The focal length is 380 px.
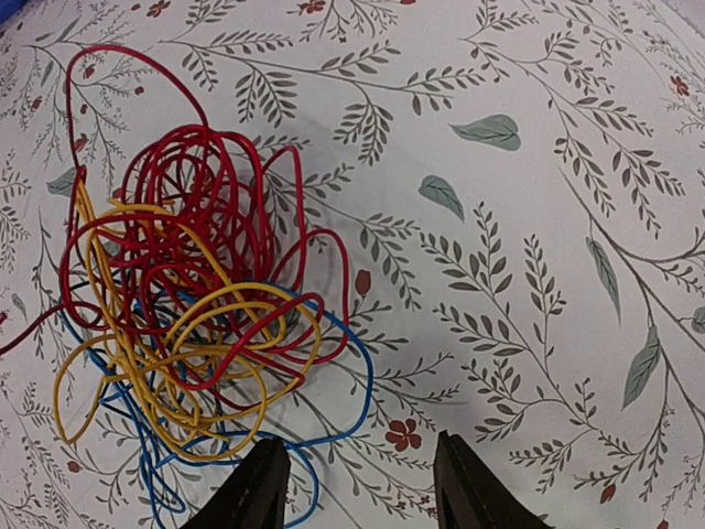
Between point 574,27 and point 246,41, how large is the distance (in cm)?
18.2

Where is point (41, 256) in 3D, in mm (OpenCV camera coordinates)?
(-179, -3, 163)

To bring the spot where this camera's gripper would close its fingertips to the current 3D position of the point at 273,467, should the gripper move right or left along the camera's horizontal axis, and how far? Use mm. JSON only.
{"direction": "left", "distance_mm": 23}

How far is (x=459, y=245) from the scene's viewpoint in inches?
5.77

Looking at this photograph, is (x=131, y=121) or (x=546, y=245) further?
(x=131, y=121)

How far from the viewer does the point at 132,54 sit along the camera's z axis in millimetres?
171

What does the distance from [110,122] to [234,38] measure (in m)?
0.084

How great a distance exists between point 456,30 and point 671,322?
17.9cm

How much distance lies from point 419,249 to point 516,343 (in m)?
0.055

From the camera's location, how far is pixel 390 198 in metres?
0.151

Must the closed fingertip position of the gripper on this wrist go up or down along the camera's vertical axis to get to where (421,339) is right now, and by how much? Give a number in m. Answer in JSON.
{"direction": "up", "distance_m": 0.022}

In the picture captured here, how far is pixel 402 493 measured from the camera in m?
0.134

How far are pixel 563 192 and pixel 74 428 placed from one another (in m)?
0.269

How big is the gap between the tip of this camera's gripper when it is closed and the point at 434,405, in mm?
55

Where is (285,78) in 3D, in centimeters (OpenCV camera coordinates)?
(-3.3, -8.8, 16.4)

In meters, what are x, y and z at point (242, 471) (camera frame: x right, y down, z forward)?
(-0.025, 0.047, 0.074)

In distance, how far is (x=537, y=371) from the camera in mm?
137

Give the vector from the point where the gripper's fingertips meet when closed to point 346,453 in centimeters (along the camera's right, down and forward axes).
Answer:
(-0.4, 2.5, 4.5)

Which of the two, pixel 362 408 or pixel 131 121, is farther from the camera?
pixel 131 121

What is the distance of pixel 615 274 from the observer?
5.48 inches

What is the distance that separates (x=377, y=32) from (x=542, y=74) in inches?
3.36

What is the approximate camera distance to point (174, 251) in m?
0.111

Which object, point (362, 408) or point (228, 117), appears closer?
point (362, 408)

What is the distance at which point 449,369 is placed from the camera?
14.0 cm

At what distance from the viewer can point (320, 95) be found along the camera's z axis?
161 mm
